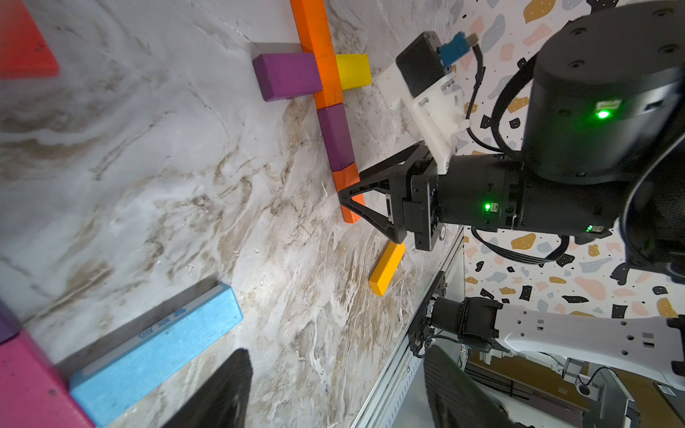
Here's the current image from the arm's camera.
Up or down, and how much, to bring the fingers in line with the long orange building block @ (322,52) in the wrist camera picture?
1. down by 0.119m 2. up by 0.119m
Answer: 2
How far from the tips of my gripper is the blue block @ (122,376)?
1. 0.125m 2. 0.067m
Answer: 1
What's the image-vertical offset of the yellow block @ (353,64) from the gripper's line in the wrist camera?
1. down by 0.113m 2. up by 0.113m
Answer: 2
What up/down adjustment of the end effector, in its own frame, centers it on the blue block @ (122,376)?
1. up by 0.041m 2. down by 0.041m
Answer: 2
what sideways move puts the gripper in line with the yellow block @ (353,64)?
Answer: Right by 0.017m.
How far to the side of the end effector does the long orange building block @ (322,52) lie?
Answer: Left by 0.015m.
